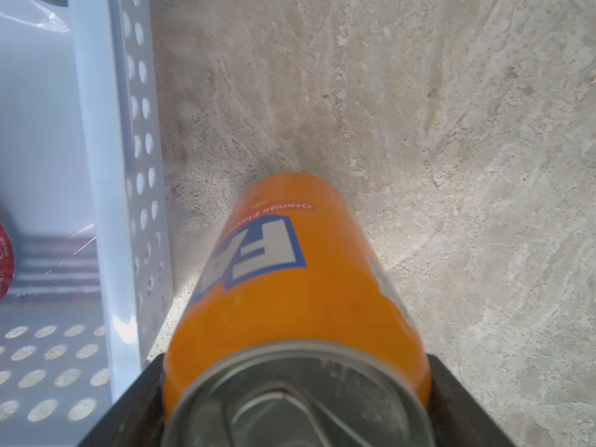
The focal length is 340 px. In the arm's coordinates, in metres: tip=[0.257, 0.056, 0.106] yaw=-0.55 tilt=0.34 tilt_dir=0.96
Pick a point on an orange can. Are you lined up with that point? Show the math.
Orange can: at (295, 274)
Where the gripper would land: (291, 249)
Error right in the picture ≈ 0.000 m
Error up in the picture ≈ 0.028 m (as if seen from straight overhead; perspective puts the point's pixel below the landing spot)
Picture right, in the arm's axes = (cos(yaw), sin(yaw)) = (cos(-0.55), sin(-0.55)) = (0.853, -0.523)
Picture up, in the arm's axes = (-sin(yaw), cos(yaw)) = (0.523, 0.853)
Move = error right · picture right + error up · picture up = 0.000 · (0.853, -0.523) + 0.028 · (0.523, 0.853) = (0.015, 0.024) m
New position = tip + move = (0.257, 0.056) + (0.015, 0.024) = (0.272, 0.080) m
Length of the move = √(0.015² + 0.024²) = 0.028 m
Lined up (within 0.02 m)? 0.028 ≥ 0.02, so no
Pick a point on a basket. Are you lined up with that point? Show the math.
Basket: at (107, 118)
Where the gripper would land: (291, 249)
Error right in the picture ≈ -0.054 m
Error up in the picture ≈ 0.064 m
Picture right, in the arm's axes = (cos(yaw), sin(yaw)) = (cos(-0.55), sin(-0.55)) = (0.853, -0.523)
Picture up, in the arm's axes = (-sin(yaw), cos(yaw)) = (0.523, 0.853)
Move = error right · picture right + error up · picture up = -0.054 · (0.853, -0.523) + 0.064 · (0.523, 0.853) = (-0.013, 0.083) m
New position = tip + move = (0.257, 0.056) + (-0.013, 0.083) = (0.244, 0.139) m
Length of the move = √((-0.013)² + 0.083²) = 0.084 m
Lined up (within 0.02 m)? 0.084 ≥ 0.02, so no
